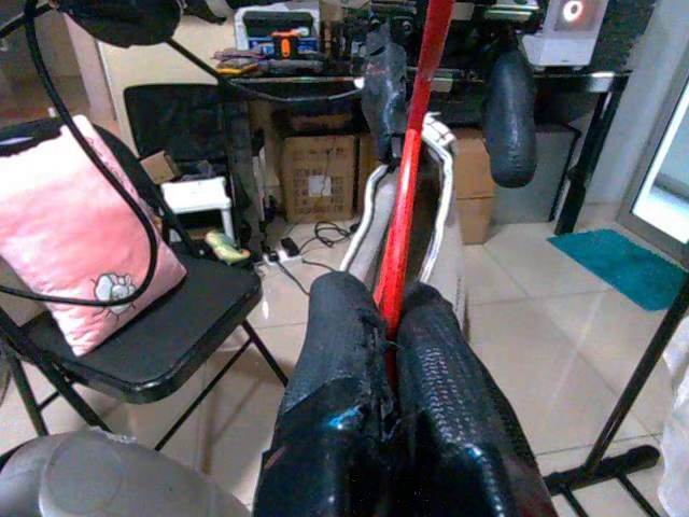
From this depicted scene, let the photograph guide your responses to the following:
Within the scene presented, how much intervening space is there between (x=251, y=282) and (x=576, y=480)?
2.690 feet

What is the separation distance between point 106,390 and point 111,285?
183 millimetres

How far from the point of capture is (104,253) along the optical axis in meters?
0.79

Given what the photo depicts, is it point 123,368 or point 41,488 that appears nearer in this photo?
point 41,488

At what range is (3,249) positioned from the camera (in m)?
0.71

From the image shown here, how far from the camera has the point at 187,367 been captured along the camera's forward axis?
768 mm

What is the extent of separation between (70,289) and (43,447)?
0.55 meters

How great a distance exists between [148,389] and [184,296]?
0.748ft

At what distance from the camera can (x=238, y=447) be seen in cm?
108.3

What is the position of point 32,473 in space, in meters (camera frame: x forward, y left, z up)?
(0.264, 0.190, -0.134)

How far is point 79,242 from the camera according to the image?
0.76m

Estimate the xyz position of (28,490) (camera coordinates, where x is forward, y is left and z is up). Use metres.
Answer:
(0.257, 0.188, -0.140)

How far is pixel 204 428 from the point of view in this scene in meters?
1.13

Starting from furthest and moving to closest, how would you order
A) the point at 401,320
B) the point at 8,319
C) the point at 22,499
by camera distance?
the point at 8,319 → the point at 22,499 → the point at 401,320

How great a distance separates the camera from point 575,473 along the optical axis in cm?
93.7

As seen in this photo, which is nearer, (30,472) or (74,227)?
(30,472)

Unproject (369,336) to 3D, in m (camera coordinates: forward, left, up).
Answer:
(0.073, -0.004, -0.014)

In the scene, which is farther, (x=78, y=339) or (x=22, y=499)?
(x=78, y=339)

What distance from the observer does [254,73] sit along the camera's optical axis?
1436mm

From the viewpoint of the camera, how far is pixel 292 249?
1.75 meters

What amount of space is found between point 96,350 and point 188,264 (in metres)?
0.28

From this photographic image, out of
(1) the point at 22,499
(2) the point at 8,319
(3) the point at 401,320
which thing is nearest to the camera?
(3) the point at 401,320

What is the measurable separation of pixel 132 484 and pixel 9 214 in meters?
0.63
